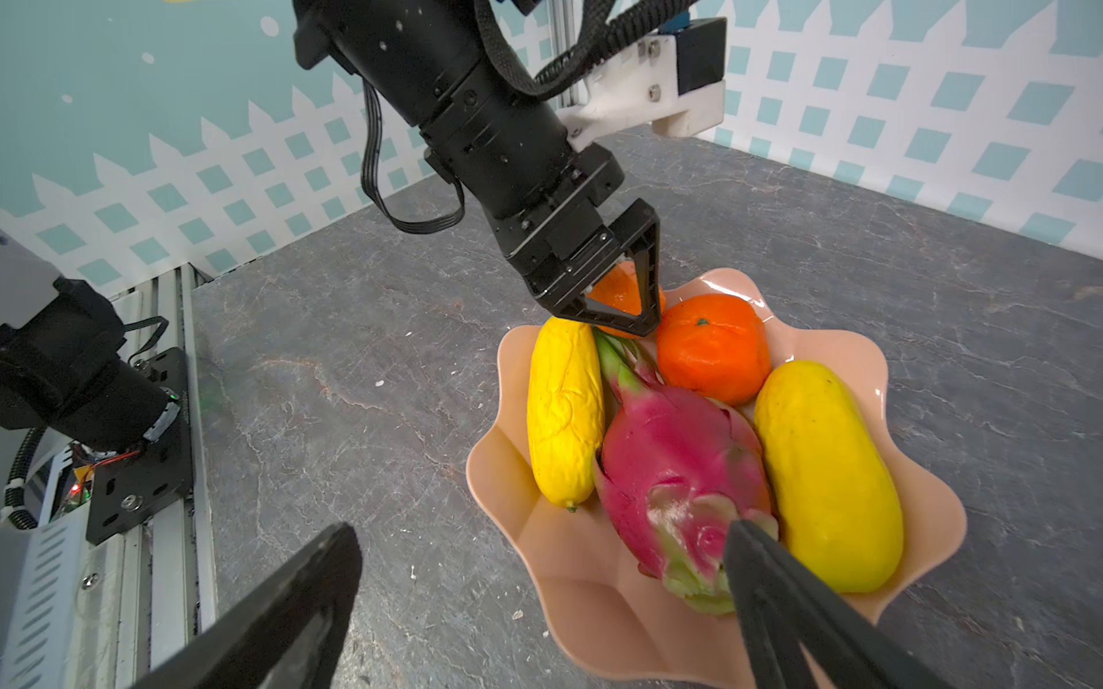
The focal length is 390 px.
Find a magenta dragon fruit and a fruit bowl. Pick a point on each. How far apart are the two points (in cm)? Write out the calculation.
Magenta dragon fruit: pixel (679, 477), depth ≈ 17.7 cm
Fruit bowl: pixel (626, 630), depth ≈ 18.2 cm
Gap in the image plane ≈ 7.3 cm
Depth gap = 18.2 − 17.7 = 0.5 cm
Distance = √(gap in the image plane² + depth gap²) = √(7.3² + 0.5²) = 7.3 cm
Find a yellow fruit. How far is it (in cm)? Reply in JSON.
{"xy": [825, 467], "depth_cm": 18.1}
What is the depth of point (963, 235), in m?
0.38
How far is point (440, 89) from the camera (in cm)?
16.0
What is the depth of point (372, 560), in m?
0.26
